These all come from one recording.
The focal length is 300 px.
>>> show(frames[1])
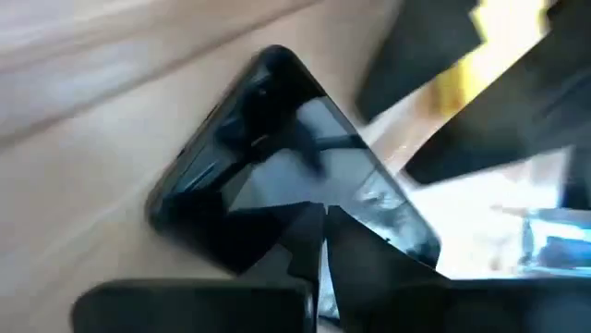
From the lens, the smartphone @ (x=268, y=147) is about 12.1cm away.
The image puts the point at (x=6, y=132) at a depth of 7.0cm.
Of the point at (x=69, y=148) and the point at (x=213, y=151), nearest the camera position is the point at (x=69, y=148).
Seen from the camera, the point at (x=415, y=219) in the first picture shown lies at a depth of 18.3cm.
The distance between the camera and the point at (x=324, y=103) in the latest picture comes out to 14.0cm.
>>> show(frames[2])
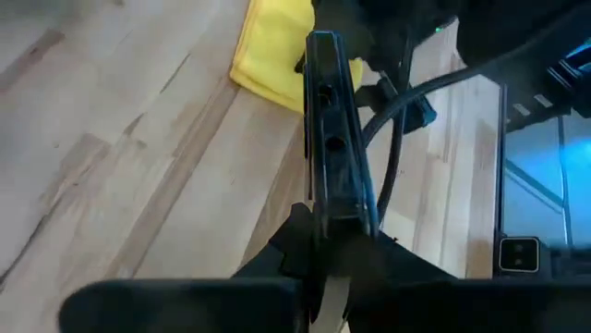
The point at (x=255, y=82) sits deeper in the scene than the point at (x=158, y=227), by 7.3cm.
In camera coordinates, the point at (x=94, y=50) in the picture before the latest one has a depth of 8.2cm.
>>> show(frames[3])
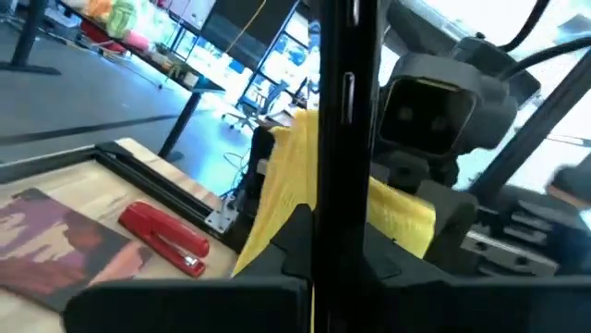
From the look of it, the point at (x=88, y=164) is 66.8cm from the camera.
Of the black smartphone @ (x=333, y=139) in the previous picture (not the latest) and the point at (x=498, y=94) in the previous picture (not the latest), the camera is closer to the black smartphone @ (x=333, y=139) in the previous picture (not the latest).
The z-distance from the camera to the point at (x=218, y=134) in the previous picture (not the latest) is 28.9cm.
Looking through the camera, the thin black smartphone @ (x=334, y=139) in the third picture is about 7.3cm away.
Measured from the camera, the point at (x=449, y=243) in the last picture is 19.0cm away.
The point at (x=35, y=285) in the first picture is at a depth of 7.4cm.
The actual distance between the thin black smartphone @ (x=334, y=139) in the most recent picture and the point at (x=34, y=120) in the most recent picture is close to 283.6cm.
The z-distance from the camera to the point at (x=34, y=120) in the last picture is 213.8cm.
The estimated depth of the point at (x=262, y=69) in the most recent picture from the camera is 379.2cm.
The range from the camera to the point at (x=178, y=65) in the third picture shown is 248.6cm.
